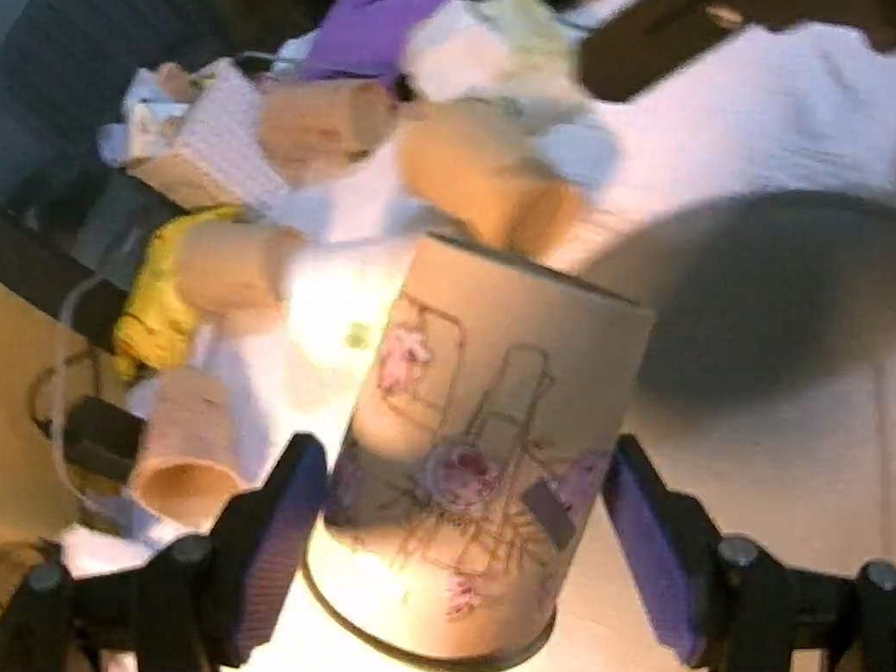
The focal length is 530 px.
Scanning the photo from top to bottom, do you reach the printed tan cup near (x=470, y=469) before the brown cup near (x=465, y=157)?
Answer: no
With pixel rows counted downward from the top edge, which has the smaller row number, the brown cup near (x=465, y=157) or the printed tan cup near (x=470, y=469)?
Answer: the brown cup
